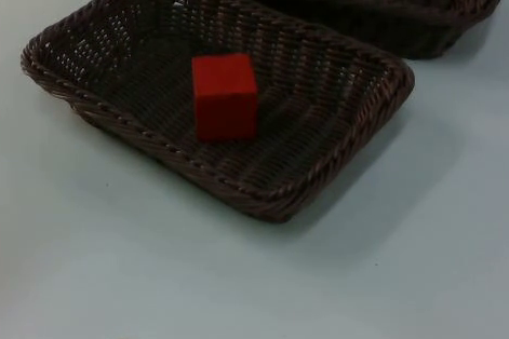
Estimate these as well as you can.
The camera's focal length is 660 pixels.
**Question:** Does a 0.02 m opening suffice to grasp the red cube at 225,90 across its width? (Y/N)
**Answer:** N.

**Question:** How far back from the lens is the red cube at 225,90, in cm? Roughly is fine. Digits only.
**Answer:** 51

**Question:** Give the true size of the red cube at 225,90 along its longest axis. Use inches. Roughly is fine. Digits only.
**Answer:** 3

